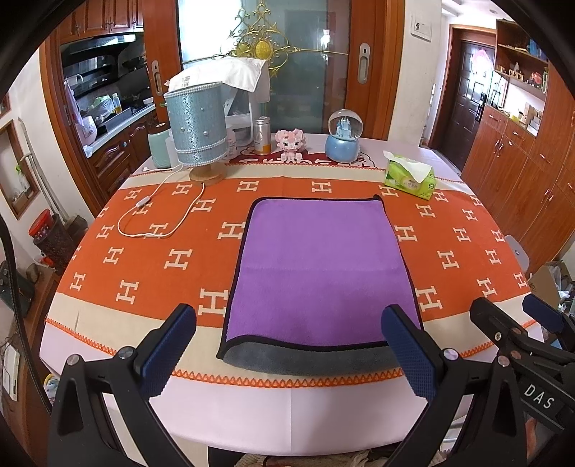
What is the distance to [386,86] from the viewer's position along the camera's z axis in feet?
1.93

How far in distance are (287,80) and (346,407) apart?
0.91 m

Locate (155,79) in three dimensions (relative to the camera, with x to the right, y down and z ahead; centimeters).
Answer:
(-52.2, -65.4, 57.7)

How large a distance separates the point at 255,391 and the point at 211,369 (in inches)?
2.54

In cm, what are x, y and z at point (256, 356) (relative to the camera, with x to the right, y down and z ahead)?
(-3.7, 13.8, 24.6)

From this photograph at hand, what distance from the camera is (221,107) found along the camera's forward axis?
1.345ft

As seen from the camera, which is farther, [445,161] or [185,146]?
[445,161]

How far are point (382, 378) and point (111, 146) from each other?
1837 mm

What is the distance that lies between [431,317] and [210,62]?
2.751ft

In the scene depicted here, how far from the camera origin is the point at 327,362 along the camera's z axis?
9.59 inches

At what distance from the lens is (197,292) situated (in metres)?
0.32

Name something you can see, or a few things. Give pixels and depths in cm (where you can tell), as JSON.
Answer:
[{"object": "purple towel", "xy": [320, 265], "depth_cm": 35.3}, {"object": "white cord", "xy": [142, 203]}, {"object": "pink toy", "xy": [288, 142], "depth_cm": 56.4}, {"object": "green tissue pack", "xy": [409, 177], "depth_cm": 46.3}, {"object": "tin", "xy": [261, 134], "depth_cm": 57.8}, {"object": "snow globe", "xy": [343, 134], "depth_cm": 55.0}]

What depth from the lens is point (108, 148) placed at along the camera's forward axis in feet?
3.51

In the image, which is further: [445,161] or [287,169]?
[445,161]

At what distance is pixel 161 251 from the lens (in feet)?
1.23

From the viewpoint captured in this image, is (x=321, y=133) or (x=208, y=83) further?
(x=321, y=133)

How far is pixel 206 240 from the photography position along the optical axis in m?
0.40

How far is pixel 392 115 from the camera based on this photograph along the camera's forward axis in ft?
2.21
